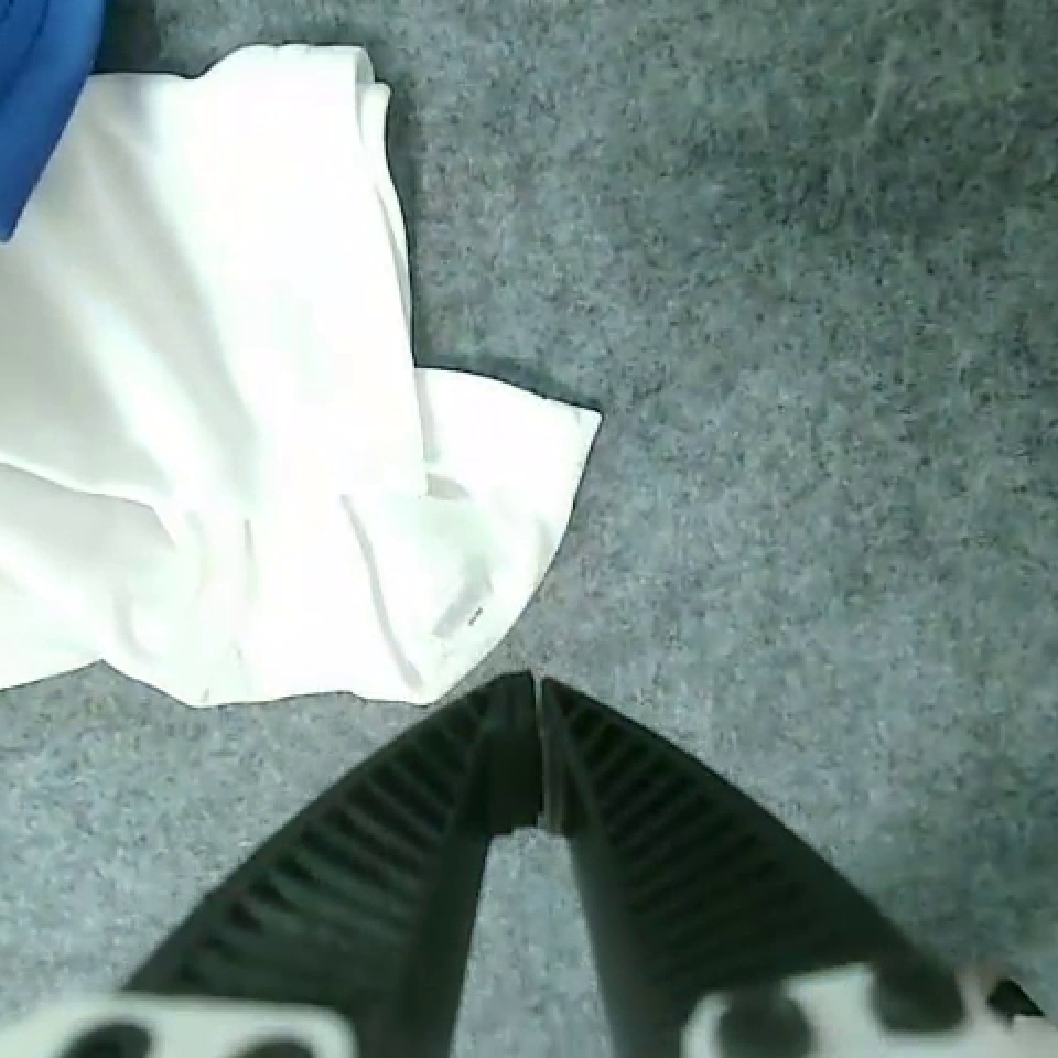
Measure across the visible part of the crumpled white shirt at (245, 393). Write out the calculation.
Real size ≈ 14.0 cm
Edge pixels: (243, 49), (247, 702)
Size in pixels = sqrt((247 - 243)^2 + (702 - 49)^2) = 653 px
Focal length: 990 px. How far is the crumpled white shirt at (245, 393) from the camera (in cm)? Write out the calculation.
Depth = focal length * real size / size in pixels = 990 * 14.0 / 653 = 21.2 cm
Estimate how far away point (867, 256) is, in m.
0.209
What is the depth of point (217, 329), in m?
0.204
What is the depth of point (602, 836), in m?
0.103
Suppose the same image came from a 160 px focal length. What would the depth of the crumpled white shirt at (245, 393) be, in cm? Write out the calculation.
Depth = focal length * real size / size in pixels = 160 * 14.0 / 653 = 3.4 cm
